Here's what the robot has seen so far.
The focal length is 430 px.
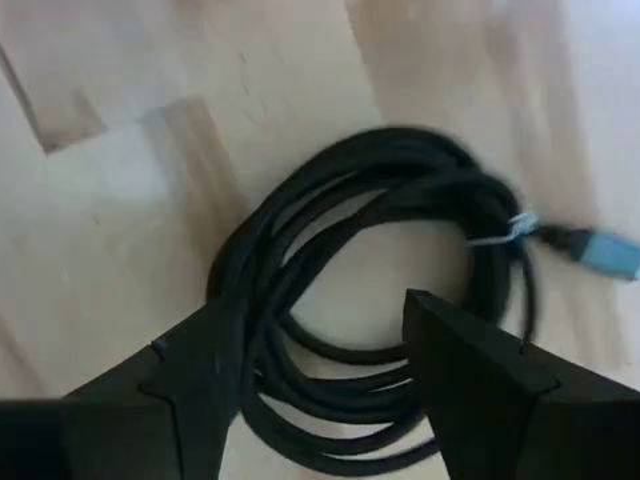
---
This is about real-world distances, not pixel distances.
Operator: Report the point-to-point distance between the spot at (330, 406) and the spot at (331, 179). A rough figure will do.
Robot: 3 inches
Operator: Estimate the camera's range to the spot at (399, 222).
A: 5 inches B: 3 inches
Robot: A
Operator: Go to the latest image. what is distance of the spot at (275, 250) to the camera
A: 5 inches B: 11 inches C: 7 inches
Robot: A
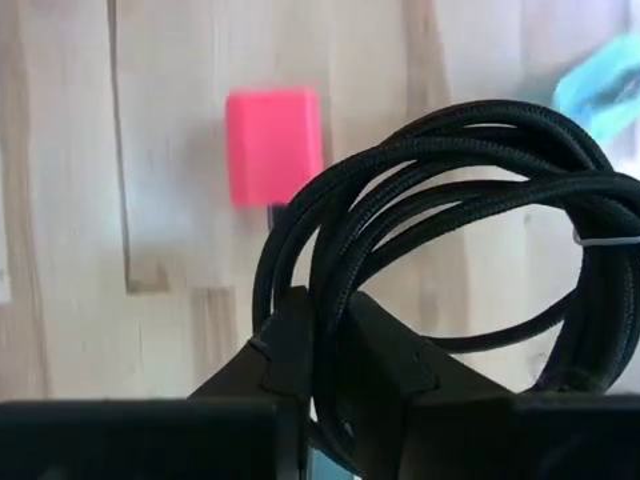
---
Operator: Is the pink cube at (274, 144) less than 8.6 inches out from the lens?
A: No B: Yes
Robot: B
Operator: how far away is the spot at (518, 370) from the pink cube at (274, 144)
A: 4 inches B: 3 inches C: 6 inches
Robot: C
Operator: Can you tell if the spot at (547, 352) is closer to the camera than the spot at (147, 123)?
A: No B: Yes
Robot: A
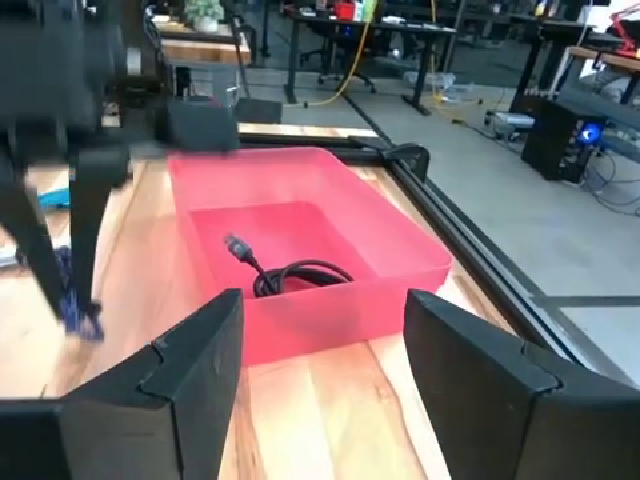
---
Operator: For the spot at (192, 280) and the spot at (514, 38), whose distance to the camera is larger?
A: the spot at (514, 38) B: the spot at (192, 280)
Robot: A
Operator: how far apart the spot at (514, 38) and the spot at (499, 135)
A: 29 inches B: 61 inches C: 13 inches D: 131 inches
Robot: B
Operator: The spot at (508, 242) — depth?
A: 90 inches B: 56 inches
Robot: A
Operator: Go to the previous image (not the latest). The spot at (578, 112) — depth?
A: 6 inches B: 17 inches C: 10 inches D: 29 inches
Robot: A
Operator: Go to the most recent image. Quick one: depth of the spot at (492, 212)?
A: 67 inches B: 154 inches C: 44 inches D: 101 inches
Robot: D
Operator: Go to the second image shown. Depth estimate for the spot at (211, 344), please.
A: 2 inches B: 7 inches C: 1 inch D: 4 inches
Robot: B
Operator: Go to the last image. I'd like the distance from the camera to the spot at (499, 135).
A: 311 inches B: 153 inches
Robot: B
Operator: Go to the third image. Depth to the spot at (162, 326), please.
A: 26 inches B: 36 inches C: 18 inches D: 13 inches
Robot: D
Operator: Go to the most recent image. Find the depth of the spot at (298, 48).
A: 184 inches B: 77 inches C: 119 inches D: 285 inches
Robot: A
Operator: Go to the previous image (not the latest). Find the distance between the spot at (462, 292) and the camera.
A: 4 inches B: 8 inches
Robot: B
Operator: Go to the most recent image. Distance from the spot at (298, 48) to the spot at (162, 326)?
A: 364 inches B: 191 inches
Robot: B
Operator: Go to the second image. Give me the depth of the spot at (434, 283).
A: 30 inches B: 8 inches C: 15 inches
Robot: B
